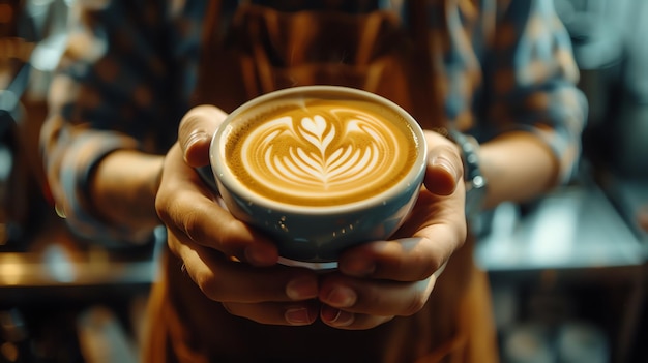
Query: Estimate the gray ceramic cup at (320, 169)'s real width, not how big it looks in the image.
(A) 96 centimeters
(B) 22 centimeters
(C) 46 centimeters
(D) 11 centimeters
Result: D
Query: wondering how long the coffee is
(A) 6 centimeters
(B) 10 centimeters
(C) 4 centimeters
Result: B
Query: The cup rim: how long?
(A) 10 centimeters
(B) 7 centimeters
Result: A
